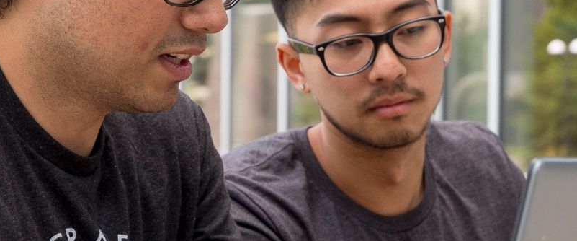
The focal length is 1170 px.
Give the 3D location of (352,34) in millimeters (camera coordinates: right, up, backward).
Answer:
(111, 148, -2025)

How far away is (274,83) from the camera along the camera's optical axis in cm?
743

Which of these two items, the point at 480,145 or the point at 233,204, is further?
the point at 480,145

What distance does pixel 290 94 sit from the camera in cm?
714

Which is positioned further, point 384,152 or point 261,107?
point 261,107

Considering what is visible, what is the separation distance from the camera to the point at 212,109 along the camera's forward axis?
8361 mm

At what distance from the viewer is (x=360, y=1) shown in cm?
205

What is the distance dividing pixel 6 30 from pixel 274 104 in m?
5.95

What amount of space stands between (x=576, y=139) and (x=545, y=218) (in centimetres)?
388

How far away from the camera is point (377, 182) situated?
207 centimetres

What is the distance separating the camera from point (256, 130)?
7.71m

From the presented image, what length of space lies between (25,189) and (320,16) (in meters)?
0.79

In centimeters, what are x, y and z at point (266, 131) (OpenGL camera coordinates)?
(-14, -7, -766)

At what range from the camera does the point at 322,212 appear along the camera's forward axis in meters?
2.03

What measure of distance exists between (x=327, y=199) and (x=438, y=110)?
12.3 ft

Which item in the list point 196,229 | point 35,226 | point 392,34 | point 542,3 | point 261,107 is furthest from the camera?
point 261,107

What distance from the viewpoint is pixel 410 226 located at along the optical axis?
208 cm

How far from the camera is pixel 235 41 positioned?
7.99m

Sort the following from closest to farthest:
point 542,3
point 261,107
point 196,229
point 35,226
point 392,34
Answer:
point 35,226, point 196,229, point 392,34, point 542,3, point 261,107

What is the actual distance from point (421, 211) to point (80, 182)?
2.63 ft

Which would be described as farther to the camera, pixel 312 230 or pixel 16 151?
pixel 312 230

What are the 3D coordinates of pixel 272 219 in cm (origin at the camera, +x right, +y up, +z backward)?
(-3, -16, -196)

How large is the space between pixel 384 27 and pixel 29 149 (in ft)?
2.58
